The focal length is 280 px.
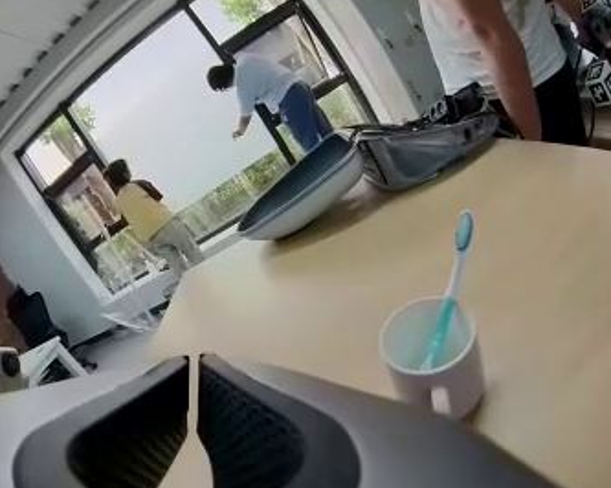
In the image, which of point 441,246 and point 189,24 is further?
point 189,24

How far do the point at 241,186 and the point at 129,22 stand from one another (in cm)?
184.8

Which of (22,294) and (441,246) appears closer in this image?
(441,246)

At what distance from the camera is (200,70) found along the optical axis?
2.160 m

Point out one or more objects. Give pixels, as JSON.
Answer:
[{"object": "cup", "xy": [430, 356]}]

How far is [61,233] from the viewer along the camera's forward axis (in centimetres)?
223.2

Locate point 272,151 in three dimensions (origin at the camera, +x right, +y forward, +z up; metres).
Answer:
(-0.280, 2.559, 0.874)

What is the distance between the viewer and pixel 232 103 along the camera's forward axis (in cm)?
233.1

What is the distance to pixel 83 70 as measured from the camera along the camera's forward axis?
1708mm

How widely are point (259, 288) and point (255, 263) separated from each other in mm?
152

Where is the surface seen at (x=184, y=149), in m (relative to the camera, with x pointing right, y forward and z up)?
(-1.114, 2.381, 0.918)

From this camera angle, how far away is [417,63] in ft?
6.107

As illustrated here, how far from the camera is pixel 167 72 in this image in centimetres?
209.1

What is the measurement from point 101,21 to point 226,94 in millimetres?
1315

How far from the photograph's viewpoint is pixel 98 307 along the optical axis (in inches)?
96.97

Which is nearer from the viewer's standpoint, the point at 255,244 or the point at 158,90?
the point at 255,244

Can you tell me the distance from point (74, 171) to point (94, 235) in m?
0.780

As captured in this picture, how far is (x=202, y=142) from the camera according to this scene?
239.4 cm
